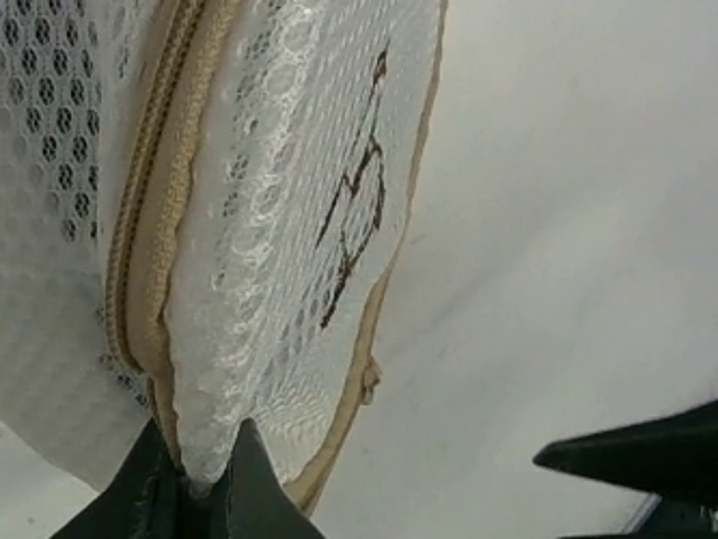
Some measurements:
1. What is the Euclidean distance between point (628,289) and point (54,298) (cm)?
45.6 centimetres.
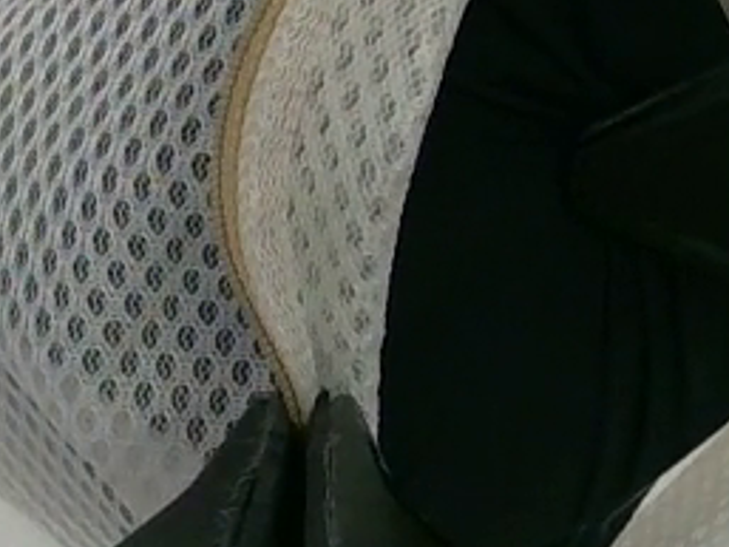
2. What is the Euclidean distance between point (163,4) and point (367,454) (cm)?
6.5 centimetres.
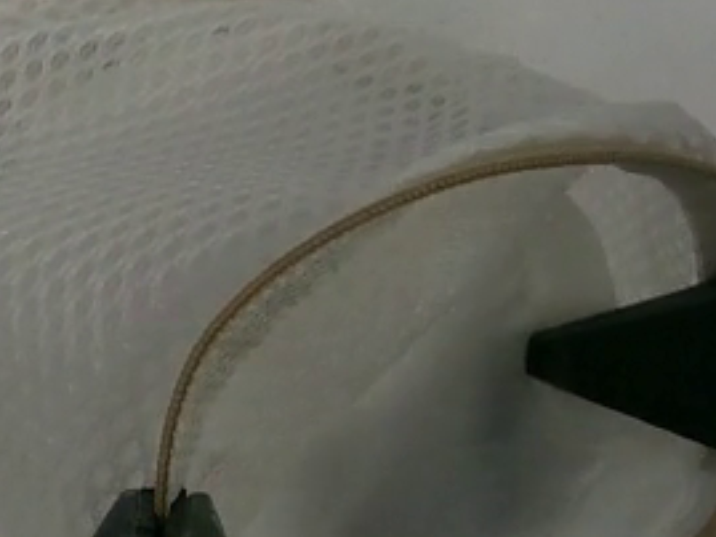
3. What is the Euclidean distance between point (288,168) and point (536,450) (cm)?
8.9 centimetres.
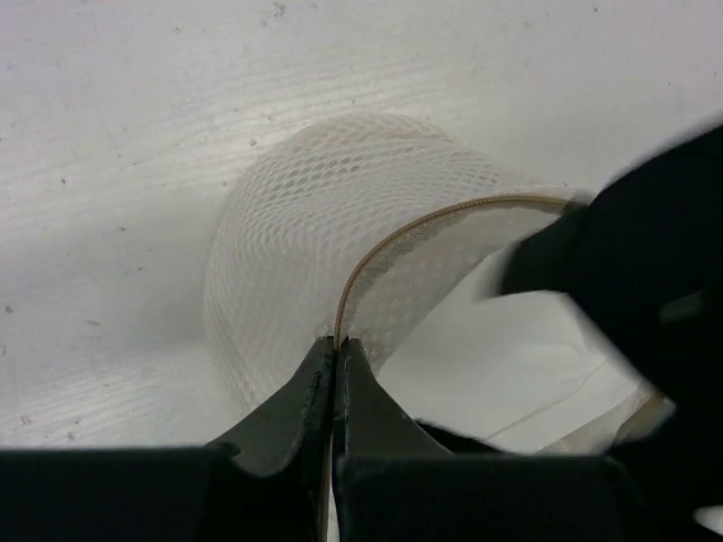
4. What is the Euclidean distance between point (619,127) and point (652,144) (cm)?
2.6 centimetres.
